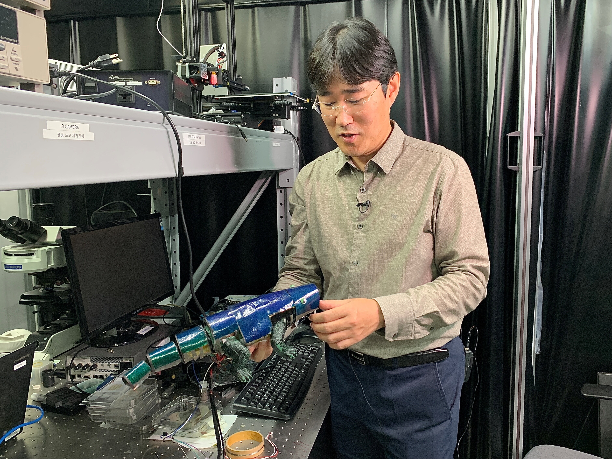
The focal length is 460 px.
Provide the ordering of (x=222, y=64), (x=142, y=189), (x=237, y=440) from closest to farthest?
(x=237, y=440), (x=222, y=64), (x=142, y=189)

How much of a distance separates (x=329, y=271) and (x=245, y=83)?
1362 mm

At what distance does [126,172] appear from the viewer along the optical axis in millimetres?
872

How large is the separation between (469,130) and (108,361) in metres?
1.74

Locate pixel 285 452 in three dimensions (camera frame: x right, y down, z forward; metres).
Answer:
(-0.05, 0.54, 1.12)

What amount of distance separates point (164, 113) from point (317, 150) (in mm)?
1361

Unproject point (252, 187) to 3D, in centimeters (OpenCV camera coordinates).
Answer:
(-25, -19, 213)

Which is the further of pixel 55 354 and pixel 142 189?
pixel 142 189

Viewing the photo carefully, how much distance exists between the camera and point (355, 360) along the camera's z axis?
1.29m

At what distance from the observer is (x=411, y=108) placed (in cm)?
216

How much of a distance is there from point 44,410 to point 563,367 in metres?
2.11

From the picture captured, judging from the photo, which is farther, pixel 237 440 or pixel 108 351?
pixel 108 351

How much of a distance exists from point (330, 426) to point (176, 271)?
3.04 feet

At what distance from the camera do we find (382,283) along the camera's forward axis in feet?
4.00

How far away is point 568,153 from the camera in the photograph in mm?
2010

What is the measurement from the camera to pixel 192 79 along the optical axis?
4.42 feet

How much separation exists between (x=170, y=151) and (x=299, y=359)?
0.89 meters

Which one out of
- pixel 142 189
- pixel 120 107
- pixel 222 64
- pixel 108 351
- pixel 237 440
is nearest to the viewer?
pixel 120 107

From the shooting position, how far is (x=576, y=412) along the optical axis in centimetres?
215

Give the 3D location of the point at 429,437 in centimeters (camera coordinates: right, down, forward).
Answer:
(33, 56, 124)

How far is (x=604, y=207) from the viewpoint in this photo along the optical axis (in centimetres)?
200

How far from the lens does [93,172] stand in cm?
79

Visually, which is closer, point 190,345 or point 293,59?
point 190,345
